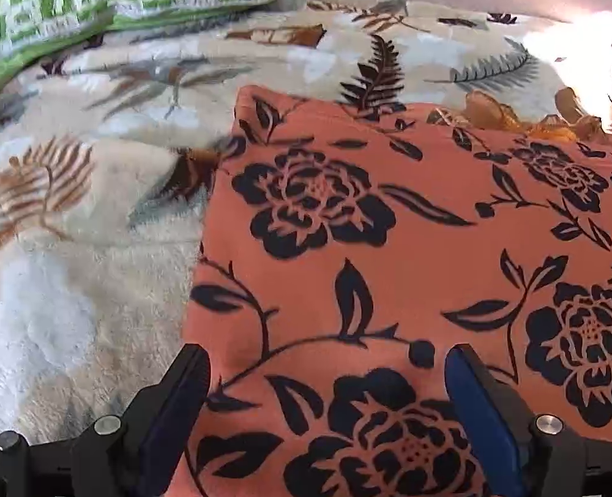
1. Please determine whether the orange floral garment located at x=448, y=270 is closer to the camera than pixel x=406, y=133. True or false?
true
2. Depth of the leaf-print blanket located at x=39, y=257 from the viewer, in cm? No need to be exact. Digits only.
17
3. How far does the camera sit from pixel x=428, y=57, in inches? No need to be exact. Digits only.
15
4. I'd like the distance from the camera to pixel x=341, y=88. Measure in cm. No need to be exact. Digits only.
32
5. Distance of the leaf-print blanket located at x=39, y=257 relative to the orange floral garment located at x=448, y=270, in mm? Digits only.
213
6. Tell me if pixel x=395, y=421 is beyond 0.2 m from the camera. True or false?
false
